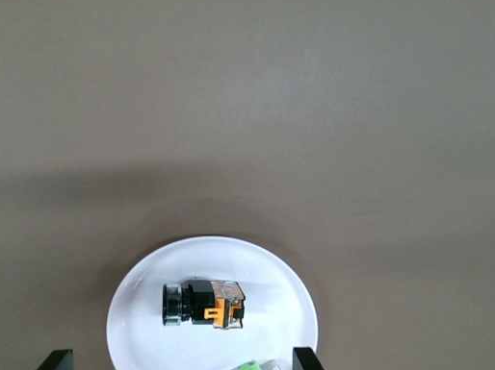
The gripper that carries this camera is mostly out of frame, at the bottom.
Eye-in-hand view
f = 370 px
Q1. side-to-side offset of the round white plate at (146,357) from fingertips
No need to be exact.
A1. left by 0.04m

Q2. Sideways adjustment for the orange switch? No need to be exact.
A2. right by 0.01m

Q3. How far to go forward till I'm level with the orange switch? No need to be exact.
A3. 0.13m

